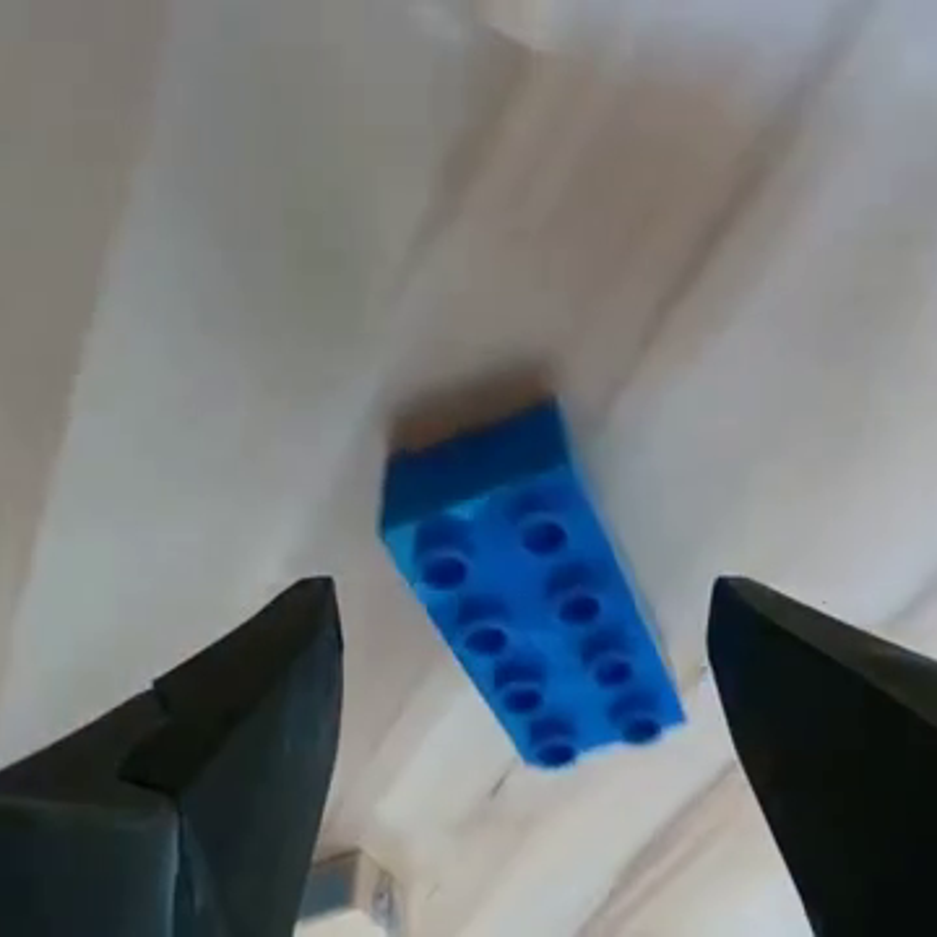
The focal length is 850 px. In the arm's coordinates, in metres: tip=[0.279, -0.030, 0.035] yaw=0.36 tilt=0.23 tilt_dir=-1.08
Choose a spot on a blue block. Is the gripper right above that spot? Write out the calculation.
Blue block: pixel (529, 618)
Going straight down, the gripper lands at: (524, 516)
Gap right in the image ≈ 0.001 m
Gap up in the image ≈ -0.021 m
Image right, in the arm's axes = (cos(yaw), sin(yaw)) = (cos(0.36), sin(0.36)) = (0.936, 0.352)
Image up, in the arm's axes = (-sin(yaw), cos(yaw)) = (-0.352, 0.936)
Move = gap right × image right + gap up × image up = 0.001 × (0.936, 0.352) + (-0.021) × (-0.352, 0.936) = (0.008, -0.019) m
Goal = tip + move = (0.279, -0.030) + (0.008, -0.019) = (0.287, -0.049) m
Length of the move = √(0.008² + (-0.019)²) = 0.021 m
Lined up (within 0.02 m)? 0.021 ≥ 0.02, so no
